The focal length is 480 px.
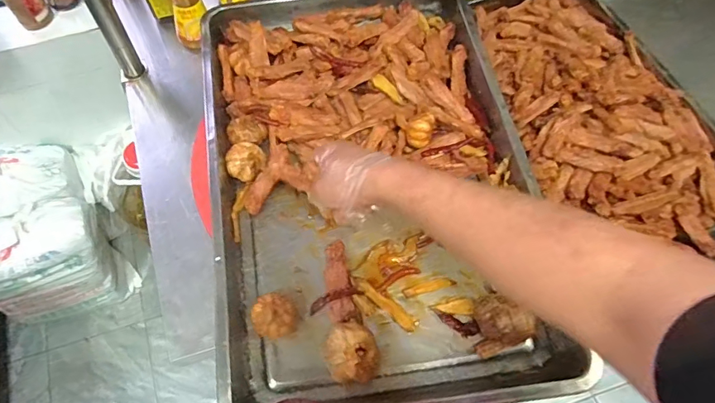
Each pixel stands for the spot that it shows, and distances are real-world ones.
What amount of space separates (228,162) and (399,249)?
243 millimetres

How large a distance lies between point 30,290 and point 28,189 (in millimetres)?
272

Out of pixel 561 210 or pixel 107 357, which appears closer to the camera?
pixel 561 210

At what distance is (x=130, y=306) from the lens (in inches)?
58.20

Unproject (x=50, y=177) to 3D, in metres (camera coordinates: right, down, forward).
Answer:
(-0.822, -0.065, 1.191)

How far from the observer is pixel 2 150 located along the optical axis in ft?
3.969

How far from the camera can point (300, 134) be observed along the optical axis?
0.621m

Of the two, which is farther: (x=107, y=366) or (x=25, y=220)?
(x=107, y=366)

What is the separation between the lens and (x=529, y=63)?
85.6 cm

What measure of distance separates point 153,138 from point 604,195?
72.8cm

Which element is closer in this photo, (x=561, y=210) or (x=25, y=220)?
(x=561, y=210)

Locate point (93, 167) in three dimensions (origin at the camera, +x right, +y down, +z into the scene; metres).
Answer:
(-0.752, -0.097, 1.283)

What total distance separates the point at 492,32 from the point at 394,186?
1.804 feet

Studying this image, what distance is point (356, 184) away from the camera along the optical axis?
473 mm

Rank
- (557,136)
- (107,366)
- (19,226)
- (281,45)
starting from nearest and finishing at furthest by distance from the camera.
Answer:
(281,45) < (557,136) < (19,226) < (107,366)

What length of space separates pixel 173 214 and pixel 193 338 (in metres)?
0.191

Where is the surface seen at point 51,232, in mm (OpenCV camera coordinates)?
(-766, 78, 1122)

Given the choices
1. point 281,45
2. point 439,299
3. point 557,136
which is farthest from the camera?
point 557,136

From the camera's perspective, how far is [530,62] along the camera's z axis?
857 mm

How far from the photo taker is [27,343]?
1348mm

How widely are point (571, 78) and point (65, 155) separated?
49.13 inches

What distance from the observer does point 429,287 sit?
23.07 inches

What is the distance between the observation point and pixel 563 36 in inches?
34.67
